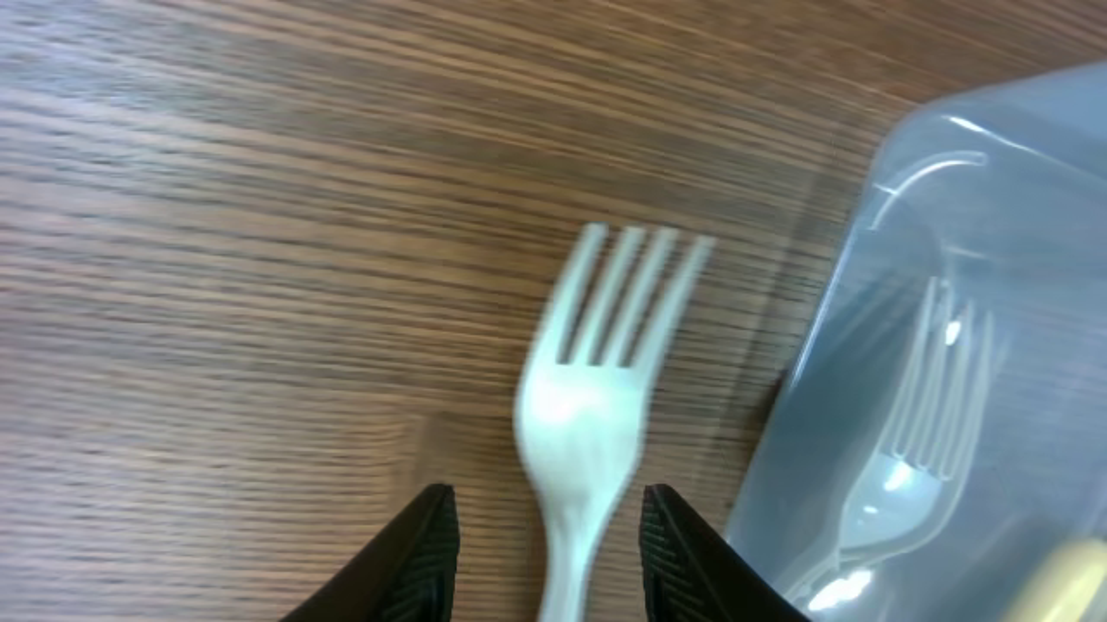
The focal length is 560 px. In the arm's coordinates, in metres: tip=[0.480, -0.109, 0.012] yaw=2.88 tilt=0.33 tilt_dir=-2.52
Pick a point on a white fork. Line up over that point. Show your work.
White fork: pixel (585, 382)
Spot straight below the gripper: (528, 456)
Gap right in the image ~ 0.011 m
Gap up in the image ~ 0.015 m
Image right, in the arm's axes = (cos(yaw), sin(yaw)) = (cos(2.88), sin(2.88)) = (-0.966, 0.259)
Image up, in the arm's axes = (-sin(yaw), cos(yaw)) = (-0.259, -0.966)
Move = gap right * image right + gap up * image up = 0.011 * (-0.966, 0.259) + 0.015 * (-0.259, -0.966) = (-0.015, -0.012) m
Goal = tip + move = (0.480, -0.109) + (-0.015, -0.012) = (0.465, -0.121) m
Distance to move = sqrt((-0.015)**2 + (-0.012)**2) = 0.019 m
Lined up to begin with (within 0.02 m)? 0.019 < 0.02, so yes
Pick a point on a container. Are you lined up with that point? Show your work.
Container: pixel (978, 227)
Spot straight below the gripper: (528, 456)
Gap right in the image ~ 0.104 m
Gap up in the image ~ 0.046 m
Image right, in the arm's axes = (cos(yaw), sin(yaw)) = (cos(2.88), sin(2.88)) = (-0.966, 0.259)
Image up, in the arm's axes = (-sin(yaw), cos(yaw)) = (-0.259, -0.966)
Move = gap right * image right + gap up * image up = 0.104 * (-0.966, 0.259) + 0.046 * (-0.259, -0.966) = (-0.112, -0.017) m
Goal = tip + move = (0.480, -0.109) + (-0.112, -0.017) = (0.368, -0.126) m
Distance to move = sqrt((-0.112)**2 + (-0.017)**2) = 0.113 m
Lined up (within 0.02 m)? 0.113 >= 0.02, so no
